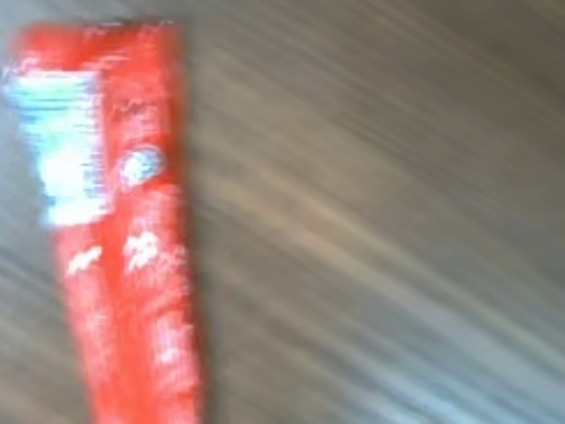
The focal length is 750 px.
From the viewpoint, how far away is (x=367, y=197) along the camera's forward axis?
181 mm

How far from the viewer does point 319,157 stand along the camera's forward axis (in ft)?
0.580

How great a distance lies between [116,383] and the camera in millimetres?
196

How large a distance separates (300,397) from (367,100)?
0.085 metres

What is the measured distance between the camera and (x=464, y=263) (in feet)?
0.620

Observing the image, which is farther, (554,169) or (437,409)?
(437,409)

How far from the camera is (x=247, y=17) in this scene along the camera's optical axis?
16.3 cm

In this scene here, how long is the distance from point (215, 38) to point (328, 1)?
26 millimetres

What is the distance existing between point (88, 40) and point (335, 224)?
0.234 ft

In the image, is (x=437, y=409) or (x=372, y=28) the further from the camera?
(x=437, y=409)

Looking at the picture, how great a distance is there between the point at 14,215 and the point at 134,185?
3.3 centimetres

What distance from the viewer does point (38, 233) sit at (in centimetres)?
18.4

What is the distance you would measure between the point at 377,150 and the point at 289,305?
0.153 ft

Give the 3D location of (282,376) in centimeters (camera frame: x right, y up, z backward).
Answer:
(0.0, -4.4, -20.2)

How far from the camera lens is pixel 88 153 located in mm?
171

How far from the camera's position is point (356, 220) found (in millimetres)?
184

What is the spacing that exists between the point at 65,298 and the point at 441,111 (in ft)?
0.341

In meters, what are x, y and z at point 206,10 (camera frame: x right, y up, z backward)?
(-0.016, 0.044, -0.163)

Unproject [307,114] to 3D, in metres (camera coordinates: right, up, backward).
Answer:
(0.006, 0.023, -0.172)

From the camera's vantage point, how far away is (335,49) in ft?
0.546

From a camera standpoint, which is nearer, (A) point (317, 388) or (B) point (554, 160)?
(B) point (554, 160)
